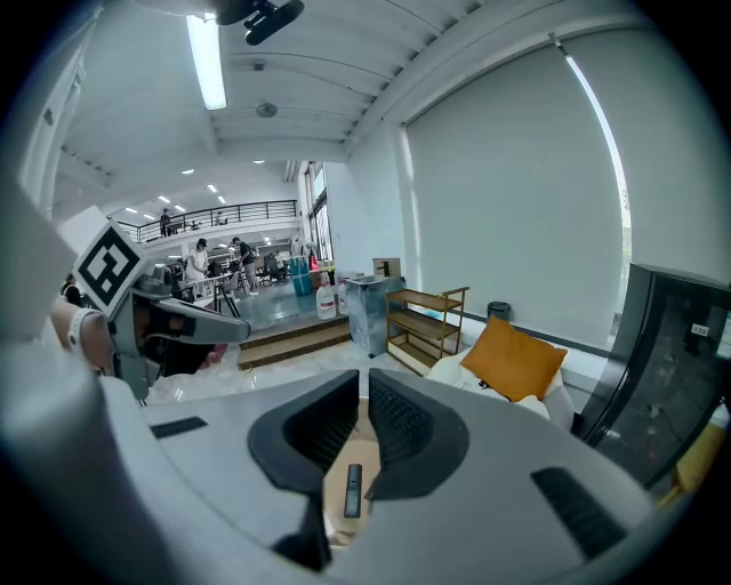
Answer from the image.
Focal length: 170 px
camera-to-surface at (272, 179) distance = 18 feet
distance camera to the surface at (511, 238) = 3 feet
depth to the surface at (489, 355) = 3 feet
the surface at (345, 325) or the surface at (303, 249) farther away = the surface at (303, 249)
